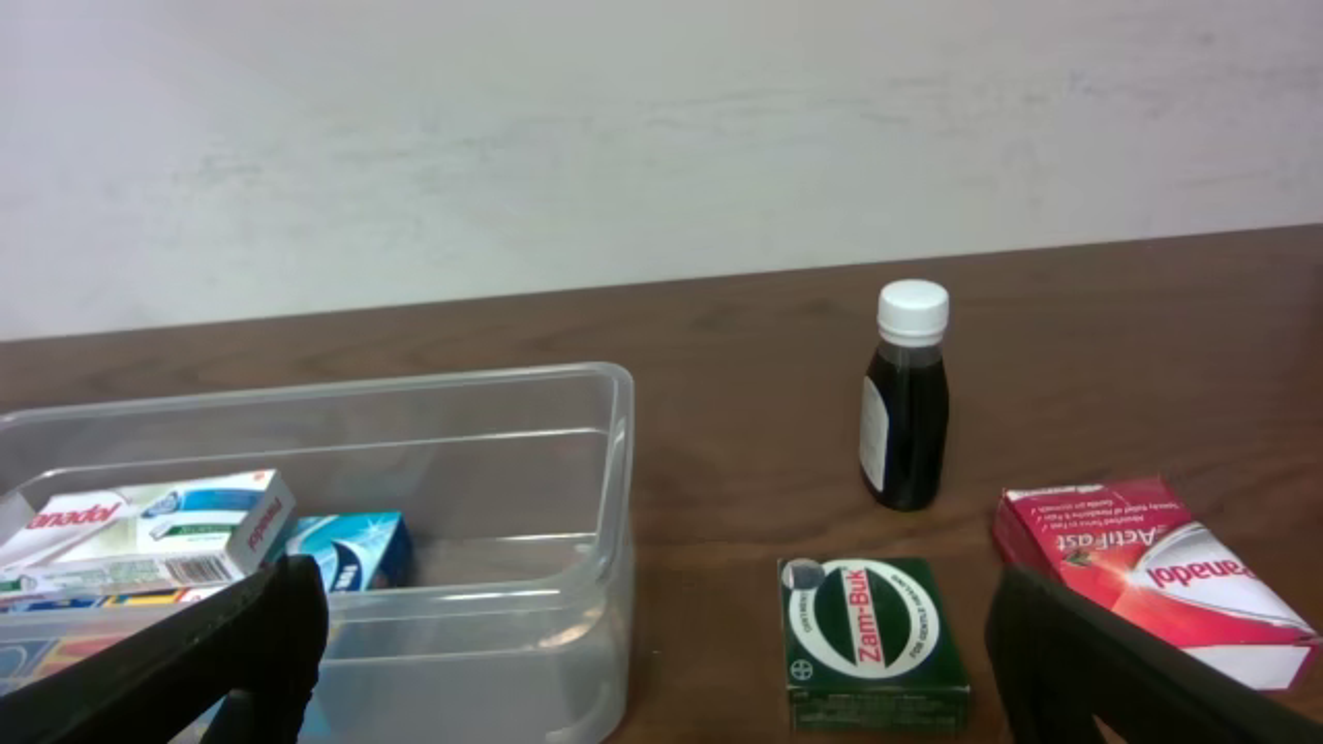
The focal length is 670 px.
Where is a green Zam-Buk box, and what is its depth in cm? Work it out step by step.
Location: (875, 670)
Endpoints: (786, 644), (954, 644)
Apparent span = 954 - 786 = 168 px
Actual span ~ 6.0 cm
Depth = focal length * actual span / apparent span = 670 * 6.0 / 168 = 23.9 cm
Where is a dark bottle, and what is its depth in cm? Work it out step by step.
Location: (902, 422)
Endpoints: (865, 391), (948, 398)
Apparent span = sqrt((948 - 865)**2 + (398 - 391)**2) = 83 px
Actual span ~ 3.7 cm
Depth = focal length * actual span / apparent span = 670 * 3.7 / 83 = 29.9 cm
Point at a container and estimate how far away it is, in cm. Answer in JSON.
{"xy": [476, 658], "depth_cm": 20.4}
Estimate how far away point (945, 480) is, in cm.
35.4
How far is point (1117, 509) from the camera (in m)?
0.28
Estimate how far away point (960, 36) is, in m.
0.50
